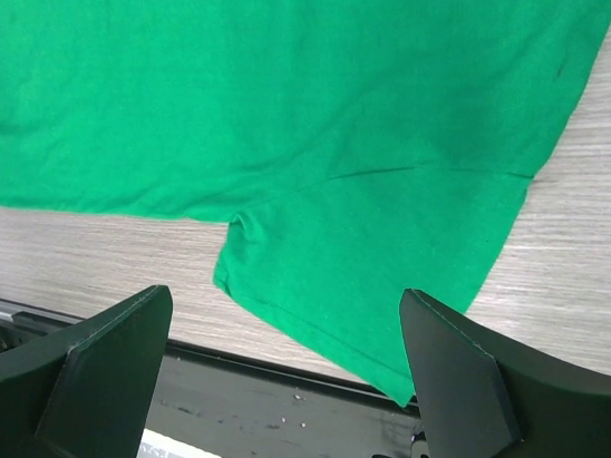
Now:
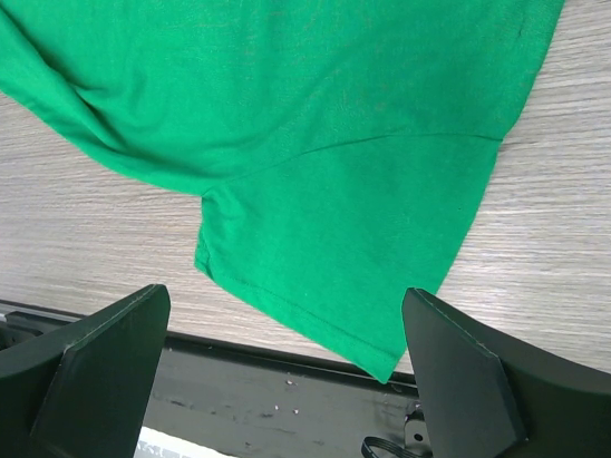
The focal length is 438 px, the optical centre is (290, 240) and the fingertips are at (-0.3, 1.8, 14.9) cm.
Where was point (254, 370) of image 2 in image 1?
[263, 383]
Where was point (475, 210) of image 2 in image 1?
[502, 243]
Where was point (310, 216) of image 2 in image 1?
[333, 241]
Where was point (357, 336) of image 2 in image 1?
[377, 360]
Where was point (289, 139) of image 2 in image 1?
[314, 165]
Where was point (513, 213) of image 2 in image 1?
[530, 248]
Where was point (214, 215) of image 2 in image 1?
[237, 239]
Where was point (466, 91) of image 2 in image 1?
[499, 128]
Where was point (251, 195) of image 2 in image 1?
[273, 218]
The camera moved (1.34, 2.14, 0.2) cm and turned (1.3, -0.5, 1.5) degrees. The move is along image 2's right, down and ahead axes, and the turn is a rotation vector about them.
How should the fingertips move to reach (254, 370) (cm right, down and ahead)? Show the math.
Match in image 1: (263, 383)
Lens distortion: small
Without the rotation = (263, 383) rotated by (-1.3, 0.5, -1.5) degrees = (271, 395)
Shift in y = 395 − 370 = 25 px
Pixels from centre = 395 − 240 = 155 px
Depth = (focal length × move down − pixels from centre × move ahead) ÷ shift = (438 × 2.14 − 155 × 0.2) ÷ 25 = (937.32 − 31) ÷ 25 = 906.32 ÷ 25 = 36.3 cm
Right of the camera = (x − centre x) × depth ÷ focal length = (254 − 290) × 36.3 ÷ 438 = -3.0 cm
Down from the camera = (y − centre y) × depth ÷ focal length = (370 − 240) × 36.3 ÷ 438 = 10.8 cm
Offset = (right, down, depth) − fingertips = (-3.0, 10.8, 36.3) − (-0.3, 1.8, 14.9) = (-2.7, 9.0, 21.4) cm
Between the fingers? no
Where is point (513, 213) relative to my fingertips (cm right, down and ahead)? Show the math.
Match in image 1: (530, 248)
Lens distortion: small
Without the rotation = (530, 248) rotated by (-1.3, 0.5, -1.5) degrees = (535, 252)
Shift in y = 252 − 213 = 39 px
Pixels from centre = 252 − 240 = 12 px
Depth = (focal length × move down − pixels from centre × move ahead) ÷ shift = (438 × 2.14 − 12 × 0.2) ÷ 39 = (937.32 − 2.4) ÷ 39 = 934.92 ÷ 39 = 24.0 cm
Right of the camera = (x − centre x) × depth ÷ focal length = (513 − 290) × 24.0 ÷ 438 = 12.2 cm
Down from the camera = (y − centre y) × depth ÷ focal length = (213 − 240) × 24.0 ÷ 438 = -1.5 cm
Offset = (right, down, depth) − fingertips = (12.2, -1.5, 24.0) − (-0.3, 1.8, 14.9) = (12.5, -3.3, 9.1) cm
Between the fingers? no
